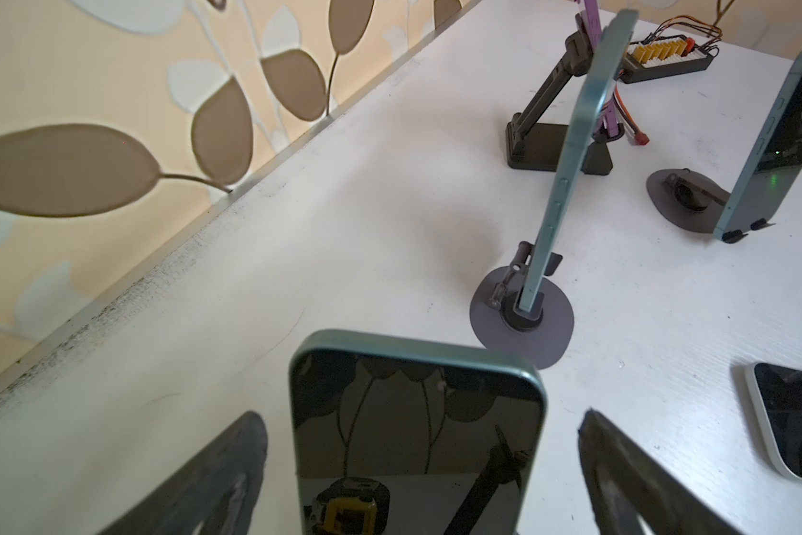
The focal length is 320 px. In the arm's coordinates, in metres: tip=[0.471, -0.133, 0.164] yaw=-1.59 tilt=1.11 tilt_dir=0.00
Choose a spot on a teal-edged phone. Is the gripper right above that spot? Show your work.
Teal-edged phone: at (416, 433)
Going straight down, the gripper lands at: (422, 432)
Error right in the image: about -0.001 m
Error up in the image: about -0.001 m
Image right, in the arm's axes = (cos(yaw), sin(yaw)) = (cos(-1.59), sin(-1.59)) = (-0.019, -1.000)
Image up, in the arm's axes = (-sin(yaw), cos(yaw)) = (1.000, -0.019)
Move = error right * image right + error up * image up = -0.001 * (-0.019, -1.000) + (-0.001) * (1.000, -0.019) = (-0.001, 0.001) m
Goal = tip + move = (0.471, -0.133) + (-0.001, 0.001) = (0.470, -0.132) m
Length of the move = sqrt((-0.001)^2 + 0.001^2) = 0.001 m
Lined up (within 0.02 m)? 0.001 < 0.02, so yes
